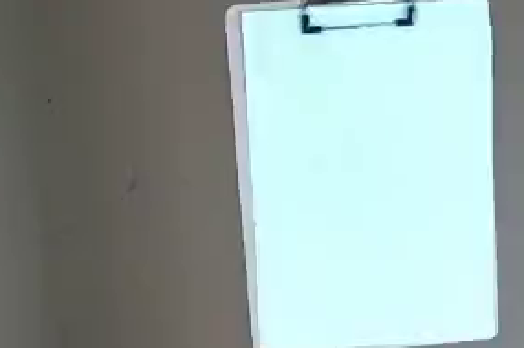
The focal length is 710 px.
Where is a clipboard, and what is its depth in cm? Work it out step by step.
Position in the image: (361, 90)
Opposite edges: (239, 180), (492, 160)
Size in pixels = √((492 - 239)² + (180 - 160)²) = 254 px
True size ≈ 22.0 cm
Depth = focal length · true size / size in pixels = 710 · 22.0 / 254 = 61.5 cm
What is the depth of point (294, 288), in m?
0.624
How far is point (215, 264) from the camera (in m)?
0.620
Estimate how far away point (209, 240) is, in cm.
61.8
